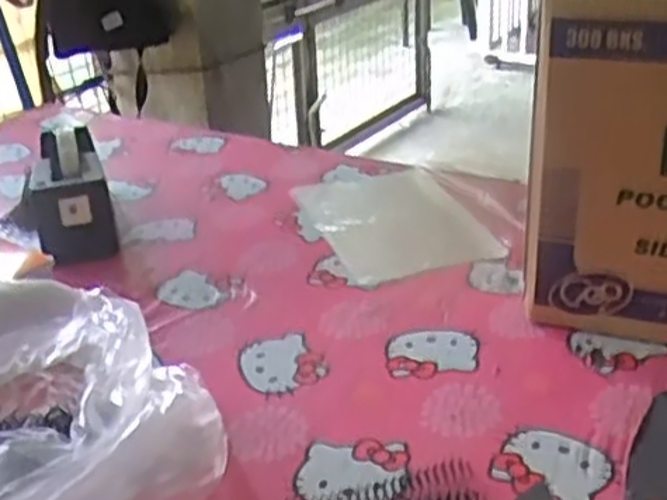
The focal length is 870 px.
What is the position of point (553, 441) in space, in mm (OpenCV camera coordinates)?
(164, 142, 643)

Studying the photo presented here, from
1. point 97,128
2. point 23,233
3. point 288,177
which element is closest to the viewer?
point 23,233

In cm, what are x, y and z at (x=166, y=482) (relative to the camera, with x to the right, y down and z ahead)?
(-11.4, 15.8, 59.4)

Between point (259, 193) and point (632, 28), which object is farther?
point (259, 193)

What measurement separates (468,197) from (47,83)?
161.6cm

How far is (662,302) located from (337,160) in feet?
1.725

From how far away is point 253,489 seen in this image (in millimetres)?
622

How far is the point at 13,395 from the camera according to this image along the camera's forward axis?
723 millimetres

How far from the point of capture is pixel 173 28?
7.336 feet

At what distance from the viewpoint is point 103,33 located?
2.174m

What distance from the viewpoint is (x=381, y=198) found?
3.448 ft

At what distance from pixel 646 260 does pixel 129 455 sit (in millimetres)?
437

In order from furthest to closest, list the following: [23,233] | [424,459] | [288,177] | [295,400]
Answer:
[288,177] → [23,233] → [295,400] → [424,459]

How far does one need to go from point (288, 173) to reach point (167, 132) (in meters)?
0.291

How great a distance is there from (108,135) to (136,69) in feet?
3.308

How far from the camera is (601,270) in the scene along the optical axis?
0.738 meters

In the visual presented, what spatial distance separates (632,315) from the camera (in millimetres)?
743

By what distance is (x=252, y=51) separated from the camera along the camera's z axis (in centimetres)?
243.9

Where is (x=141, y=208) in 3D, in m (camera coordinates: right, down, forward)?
(-0.235, -0.051, 1.067)

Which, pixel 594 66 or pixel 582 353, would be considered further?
pixel 582 353

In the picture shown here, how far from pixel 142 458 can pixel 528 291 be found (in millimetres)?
369

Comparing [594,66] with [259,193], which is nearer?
[594,66]

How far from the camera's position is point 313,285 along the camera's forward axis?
0.882 m
